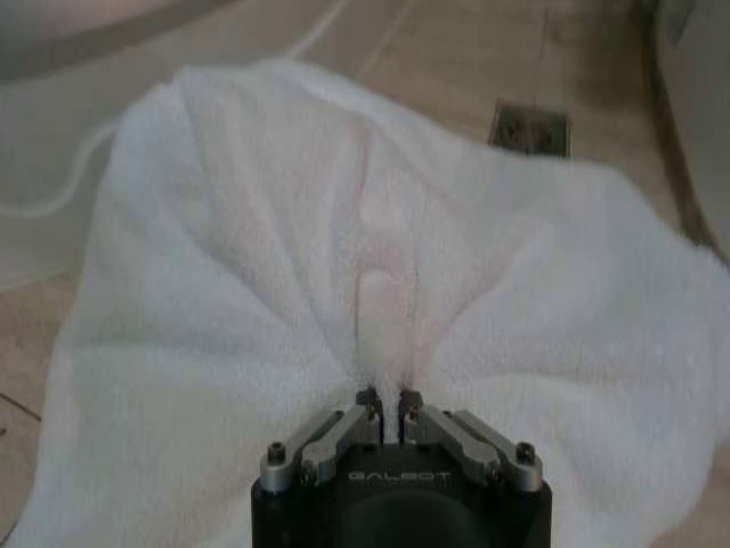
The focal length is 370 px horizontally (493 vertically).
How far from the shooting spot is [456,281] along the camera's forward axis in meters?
0.226

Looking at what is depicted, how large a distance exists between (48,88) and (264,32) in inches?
8.29

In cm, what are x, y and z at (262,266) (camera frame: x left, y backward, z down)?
(6.3, -23.0, -0.5)

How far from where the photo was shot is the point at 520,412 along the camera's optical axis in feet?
0.664

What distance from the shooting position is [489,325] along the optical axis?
0.727 feet

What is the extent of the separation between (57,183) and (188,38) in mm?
161

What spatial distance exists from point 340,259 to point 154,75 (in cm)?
27.3

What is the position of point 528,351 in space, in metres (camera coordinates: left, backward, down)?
(-0.096, -0.217, 0.033)

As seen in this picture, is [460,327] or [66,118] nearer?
[460,327]

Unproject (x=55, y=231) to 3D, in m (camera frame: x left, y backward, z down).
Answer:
(0.301, -0.361, -0.032)

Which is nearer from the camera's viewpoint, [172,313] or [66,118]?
[172,313]

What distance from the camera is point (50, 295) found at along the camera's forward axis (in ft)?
1.211

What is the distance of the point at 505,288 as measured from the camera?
0.232 m

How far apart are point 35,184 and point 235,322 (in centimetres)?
26.6

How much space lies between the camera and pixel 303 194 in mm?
236

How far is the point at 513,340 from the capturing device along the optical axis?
218 mm

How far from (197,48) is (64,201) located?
0.170 m

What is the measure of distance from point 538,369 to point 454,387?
51mm

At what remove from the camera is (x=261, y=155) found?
0.795ft

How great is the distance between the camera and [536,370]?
215mm
